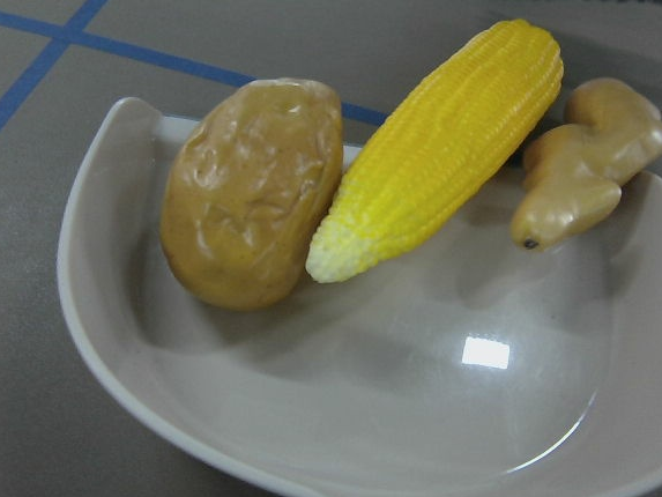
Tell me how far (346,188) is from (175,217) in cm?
6.0

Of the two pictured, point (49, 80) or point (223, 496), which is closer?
point (223, 496)

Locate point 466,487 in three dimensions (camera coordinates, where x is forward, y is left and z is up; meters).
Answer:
(0.184, -0.046, -0.082)

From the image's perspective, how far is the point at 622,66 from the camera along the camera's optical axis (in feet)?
1.040

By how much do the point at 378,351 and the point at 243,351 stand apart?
5.1 centimetres

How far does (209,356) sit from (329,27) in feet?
0.661

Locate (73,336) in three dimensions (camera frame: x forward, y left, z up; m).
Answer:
(0.194, 0.092, -0.032)

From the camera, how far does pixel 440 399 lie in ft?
0.655

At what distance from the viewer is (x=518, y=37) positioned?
24.7 centimetres

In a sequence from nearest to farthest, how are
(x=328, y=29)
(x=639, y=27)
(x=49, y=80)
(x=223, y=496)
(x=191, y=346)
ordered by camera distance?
(x=223, y=496)
(x=191, y=346)
(x=49, y=80)
(x=328, y=29)
(x=639, y=27)

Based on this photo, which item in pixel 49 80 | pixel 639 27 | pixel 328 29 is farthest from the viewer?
pixel 639 27

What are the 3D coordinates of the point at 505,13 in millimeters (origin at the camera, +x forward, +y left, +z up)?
(331, -108, 146)

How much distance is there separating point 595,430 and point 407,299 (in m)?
0.084

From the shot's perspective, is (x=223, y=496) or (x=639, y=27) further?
(x=639, y=27)

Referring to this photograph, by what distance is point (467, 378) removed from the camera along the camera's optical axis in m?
0.205

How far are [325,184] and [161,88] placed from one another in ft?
0.419

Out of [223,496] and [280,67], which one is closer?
[223,496]

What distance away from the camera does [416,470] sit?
0.186 meters

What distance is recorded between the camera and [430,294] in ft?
0.729

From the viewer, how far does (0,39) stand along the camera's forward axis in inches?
10.73

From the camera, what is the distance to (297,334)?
20.7 cm

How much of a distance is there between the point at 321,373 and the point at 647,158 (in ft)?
0.546

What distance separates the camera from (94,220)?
0.224 metres
